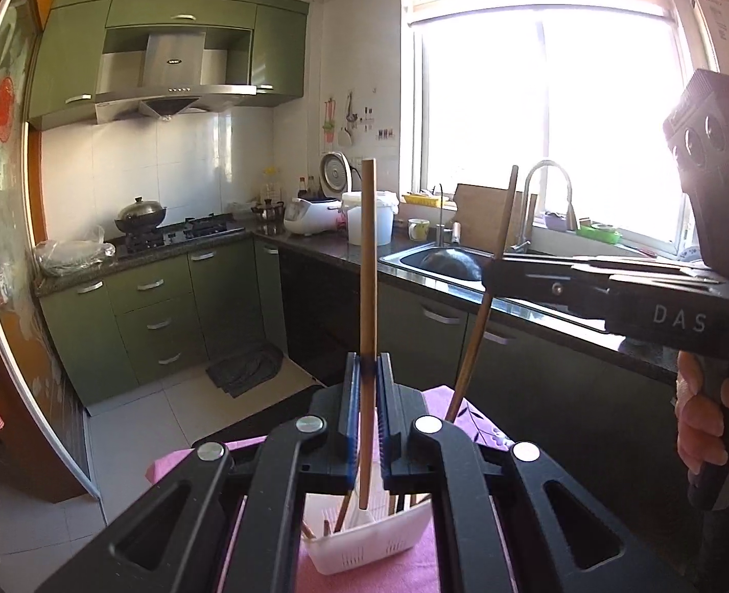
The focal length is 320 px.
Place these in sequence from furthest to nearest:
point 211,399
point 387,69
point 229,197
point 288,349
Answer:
point 229,197, point 288,349, point 211,399, point 387,69

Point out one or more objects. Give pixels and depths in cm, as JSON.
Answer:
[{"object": "white caddy", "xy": [369, 540], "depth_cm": 23.6}]

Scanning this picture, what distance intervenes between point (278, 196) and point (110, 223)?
1183mm

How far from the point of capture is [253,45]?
4.450ft

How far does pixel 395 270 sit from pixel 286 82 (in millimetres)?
1519

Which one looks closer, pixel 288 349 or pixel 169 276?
pixel 169 276

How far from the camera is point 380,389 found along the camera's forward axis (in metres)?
0.100

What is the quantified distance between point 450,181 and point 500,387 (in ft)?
3.581

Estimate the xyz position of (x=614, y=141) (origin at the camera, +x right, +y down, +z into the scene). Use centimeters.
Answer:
(101.9, -61.8, 85.7)

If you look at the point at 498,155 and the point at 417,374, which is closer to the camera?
the point at 417,374

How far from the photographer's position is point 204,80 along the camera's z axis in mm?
1542

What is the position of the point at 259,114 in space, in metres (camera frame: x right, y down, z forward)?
(-0.777, -1.331, 1.939)

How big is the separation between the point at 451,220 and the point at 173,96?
155.6cm

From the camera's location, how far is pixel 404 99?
4.579 ft

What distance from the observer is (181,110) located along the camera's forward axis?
1.359 meters

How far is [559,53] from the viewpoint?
85.2 centimetres

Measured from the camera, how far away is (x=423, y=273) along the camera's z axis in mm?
1003

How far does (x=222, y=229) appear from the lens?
5.433 feet
